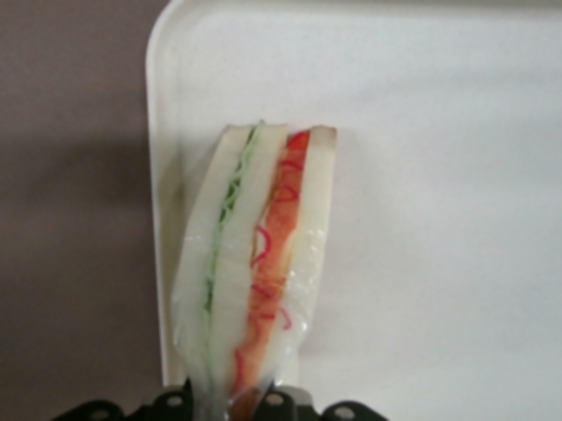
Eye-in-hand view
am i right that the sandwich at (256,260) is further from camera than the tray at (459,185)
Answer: No.
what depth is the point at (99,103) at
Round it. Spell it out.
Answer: Nineteen centimetres.
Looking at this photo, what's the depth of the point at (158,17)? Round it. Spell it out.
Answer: Seventeen centimetres.
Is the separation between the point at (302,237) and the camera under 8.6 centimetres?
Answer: No.
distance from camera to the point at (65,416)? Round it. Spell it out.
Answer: Ten centimetres.
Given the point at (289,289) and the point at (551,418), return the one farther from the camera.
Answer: The point at (551,418).
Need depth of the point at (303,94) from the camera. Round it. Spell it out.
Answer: Nineteen centimetres.
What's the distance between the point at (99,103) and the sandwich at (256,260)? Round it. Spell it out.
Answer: Eleven centimetres.
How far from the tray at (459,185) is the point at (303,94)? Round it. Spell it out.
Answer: Eight centimetres.
